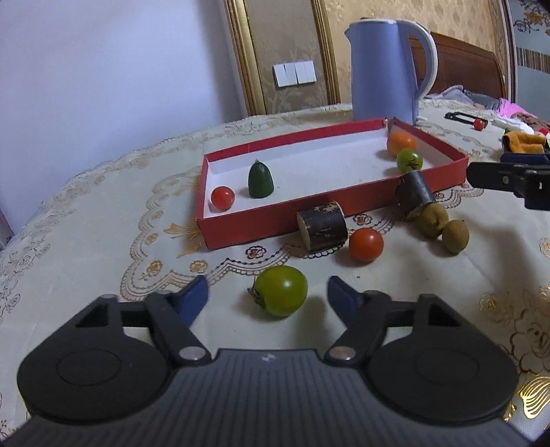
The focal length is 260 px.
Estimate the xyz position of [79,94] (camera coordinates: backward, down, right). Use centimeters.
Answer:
(-68.5, -46.5, -71.4)

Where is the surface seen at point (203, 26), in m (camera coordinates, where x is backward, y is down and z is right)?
(-0.753, -0.726, -0.248)

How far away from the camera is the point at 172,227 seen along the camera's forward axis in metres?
0.28

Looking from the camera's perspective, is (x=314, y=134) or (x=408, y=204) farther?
(x=314, y=134)

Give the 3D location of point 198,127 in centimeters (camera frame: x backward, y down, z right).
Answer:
(-93.8, -35.5, -27.4)

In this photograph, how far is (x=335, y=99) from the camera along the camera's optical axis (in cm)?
98.6

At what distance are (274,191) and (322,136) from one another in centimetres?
14.9

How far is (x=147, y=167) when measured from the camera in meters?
0.49

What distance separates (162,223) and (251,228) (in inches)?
5.12

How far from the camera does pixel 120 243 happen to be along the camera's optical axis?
0.27 metres

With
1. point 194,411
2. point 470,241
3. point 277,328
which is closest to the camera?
point 194,411

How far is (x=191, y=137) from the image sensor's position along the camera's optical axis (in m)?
0.63

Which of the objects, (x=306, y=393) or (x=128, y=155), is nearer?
(x=306, y=393)

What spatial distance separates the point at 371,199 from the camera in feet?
0.76

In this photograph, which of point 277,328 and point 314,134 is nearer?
point 277,328

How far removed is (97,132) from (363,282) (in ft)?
3.34

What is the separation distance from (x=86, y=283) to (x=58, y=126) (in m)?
0.89

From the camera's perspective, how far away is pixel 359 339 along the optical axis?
0.07m

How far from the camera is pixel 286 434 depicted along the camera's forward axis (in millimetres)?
36

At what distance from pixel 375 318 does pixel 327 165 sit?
0.28m

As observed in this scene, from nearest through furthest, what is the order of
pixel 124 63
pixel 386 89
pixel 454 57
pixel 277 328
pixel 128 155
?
1. pixel 277 328
2. pixel 386 89
3. pixel 128 155
4. pixel 124 63
5. pixel 454 57

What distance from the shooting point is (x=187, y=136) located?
2.119 ft

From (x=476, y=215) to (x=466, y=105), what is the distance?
2.435 ft
